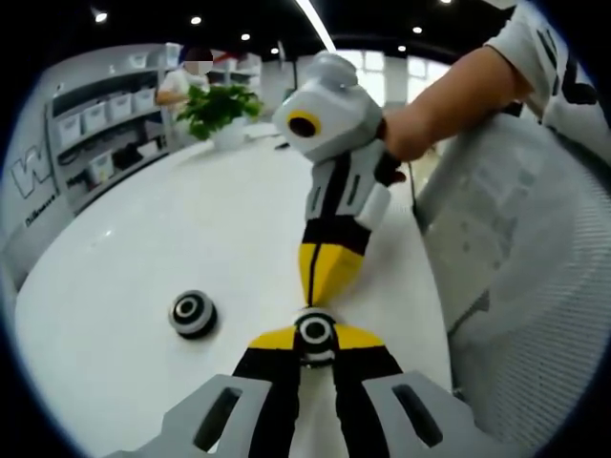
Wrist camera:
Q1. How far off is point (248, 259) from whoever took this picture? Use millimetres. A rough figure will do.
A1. 208

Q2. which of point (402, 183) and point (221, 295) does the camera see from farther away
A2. point (402, 183)

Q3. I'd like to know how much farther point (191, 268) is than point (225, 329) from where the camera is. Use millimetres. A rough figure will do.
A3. 56

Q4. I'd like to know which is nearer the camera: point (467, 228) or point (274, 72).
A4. point (467, 228)

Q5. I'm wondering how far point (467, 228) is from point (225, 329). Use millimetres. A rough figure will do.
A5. 267

